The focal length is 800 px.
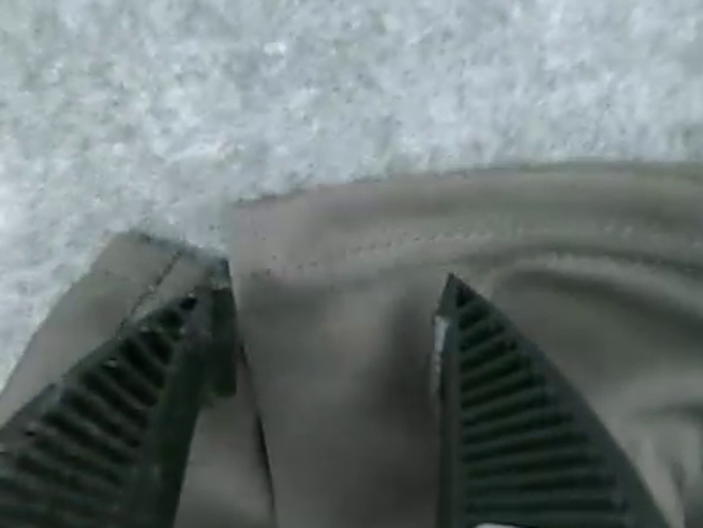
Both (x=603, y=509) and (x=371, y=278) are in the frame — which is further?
(x=371, y=278)

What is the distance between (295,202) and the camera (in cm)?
14.5

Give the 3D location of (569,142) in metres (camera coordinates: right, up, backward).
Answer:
(0.039, 0.022, -0.147)

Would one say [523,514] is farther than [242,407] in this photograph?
No

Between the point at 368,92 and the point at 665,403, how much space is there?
7.7 cm

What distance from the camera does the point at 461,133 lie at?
145 millimetres

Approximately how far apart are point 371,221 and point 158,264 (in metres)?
0.040

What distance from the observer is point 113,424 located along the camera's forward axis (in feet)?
0.328

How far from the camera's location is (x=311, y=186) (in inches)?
5.73

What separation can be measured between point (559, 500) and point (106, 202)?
91mm

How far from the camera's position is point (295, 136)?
0.469ft

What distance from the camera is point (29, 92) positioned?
0.431ft

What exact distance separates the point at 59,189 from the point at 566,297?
0.093 meters

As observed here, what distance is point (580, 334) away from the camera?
150 mm

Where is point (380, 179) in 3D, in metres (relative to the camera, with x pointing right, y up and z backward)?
(0.005, 0.015, -0.145)

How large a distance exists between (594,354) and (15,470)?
0.102 metres

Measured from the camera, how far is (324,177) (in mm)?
146

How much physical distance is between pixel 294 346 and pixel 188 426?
3.4 centimetres

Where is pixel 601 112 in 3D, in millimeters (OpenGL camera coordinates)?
(44, 27, -144)

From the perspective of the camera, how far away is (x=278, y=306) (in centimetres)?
14.5

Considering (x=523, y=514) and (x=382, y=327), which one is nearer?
(x=523, y=514)
